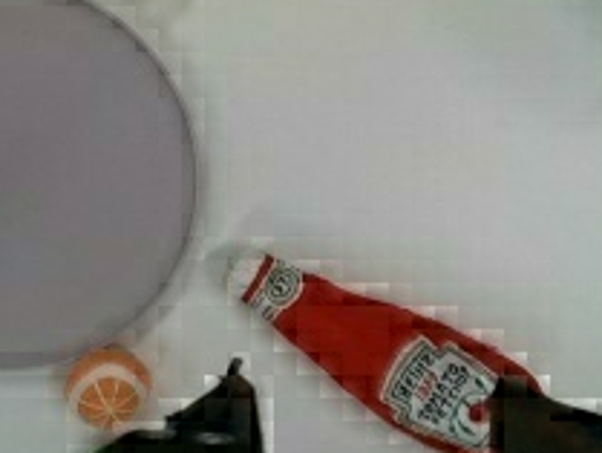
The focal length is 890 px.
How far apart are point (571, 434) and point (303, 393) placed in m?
0.437

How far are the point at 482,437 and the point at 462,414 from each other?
17 mm

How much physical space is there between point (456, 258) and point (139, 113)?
0.228 metres

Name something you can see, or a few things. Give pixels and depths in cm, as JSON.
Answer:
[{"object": "Ketchup", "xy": [367, 347], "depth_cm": 55.4}]

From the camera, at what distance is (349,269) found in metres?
0.587

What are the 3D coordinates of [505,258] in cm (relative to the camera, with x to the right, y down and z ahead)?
(13.4, 2.1, 60.7)

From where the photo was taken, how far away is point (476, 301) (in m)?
0.602

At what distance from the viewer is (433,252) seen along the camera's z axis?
0.597 m

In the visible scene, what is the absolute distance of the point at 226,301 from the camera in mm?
574

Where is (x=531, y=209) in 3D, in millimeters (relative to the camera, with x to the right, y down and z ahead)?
(152, -11, 612)

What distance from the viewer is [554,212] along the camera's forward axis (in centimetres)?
61.4

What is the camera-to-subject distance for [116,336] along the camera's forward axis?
0.554m

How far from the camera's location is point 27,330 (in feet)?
1.783

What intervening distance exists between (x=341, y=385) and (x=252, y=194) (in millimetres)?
133

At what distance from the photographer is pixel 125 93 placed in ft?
1.798
